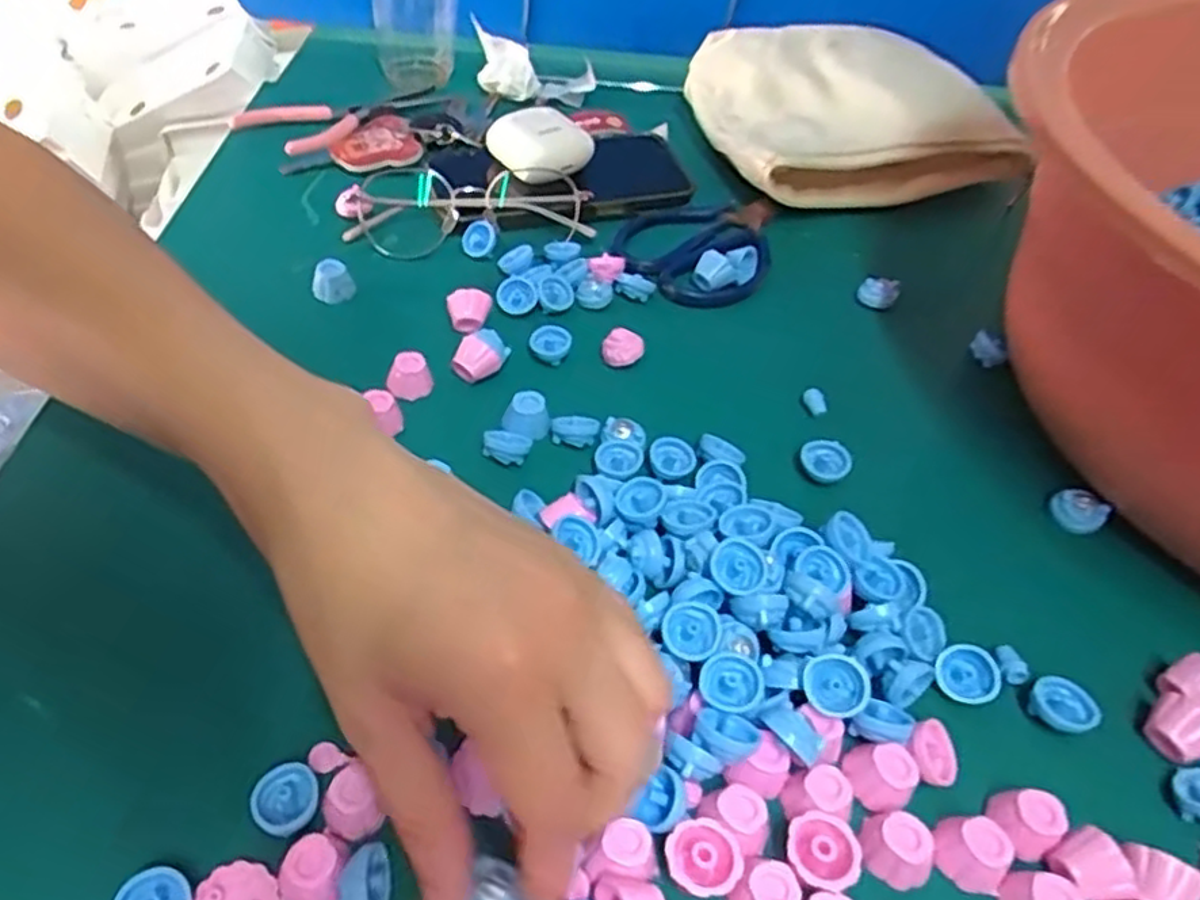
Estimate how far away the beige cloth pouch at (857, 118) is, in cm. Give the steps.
Edge pixels: (693, 118), (1010, 118)
Physical span: about 19.4 cm
Apparent span = 1010 - 693 = 317 px
Focal length: about 830 px
Depth = focal length * physical span / apparent span = 830 * 19.4 / 317 = 50.8 cm
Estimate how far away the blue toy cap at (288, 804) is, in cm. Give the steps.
Edge pixels: (285, 762), (285, 838)
Physical span: about 2.2 cm
Apparent span = 838 - 762 = 76 px
Depth = focal length * physical span / apparent span = 830 * 2.2 / 76 = 24.0 cm
